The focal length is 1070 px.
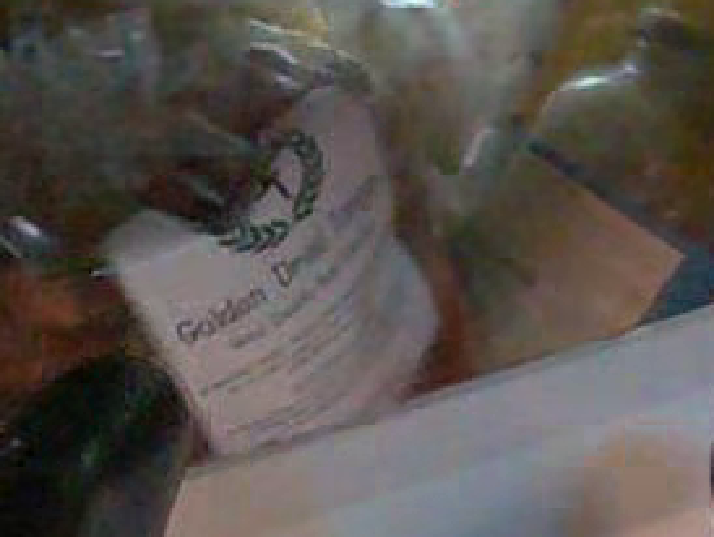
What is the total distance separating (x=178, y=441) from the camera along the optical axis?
101 mm

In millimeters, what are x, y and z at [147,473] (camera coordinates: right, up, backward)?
(-18, -17, -88)

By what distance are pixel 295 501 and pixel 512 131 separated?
0.195 metres

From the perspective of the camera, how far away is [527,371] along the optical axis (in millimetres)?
136

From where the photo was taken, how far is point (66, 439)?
8.1 cm

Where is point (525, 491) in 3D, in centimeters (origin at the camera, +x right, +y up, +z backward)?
(2.0, -2.7, -12.6)

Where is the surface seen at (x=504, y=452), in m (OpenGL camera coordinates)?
(0.018, -0.023, -0.129)

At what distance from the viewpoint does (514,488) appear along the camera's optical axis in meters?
0.126

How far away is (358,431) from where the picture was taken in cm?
13.0

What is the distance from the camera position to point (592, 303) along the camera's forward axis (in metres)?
0.286

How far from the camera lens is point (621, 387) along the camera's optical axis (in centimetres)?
13.3

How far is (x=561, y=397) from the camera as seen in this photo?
132 millimetres

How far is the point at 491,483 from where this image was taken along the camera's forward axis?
4.97 inches
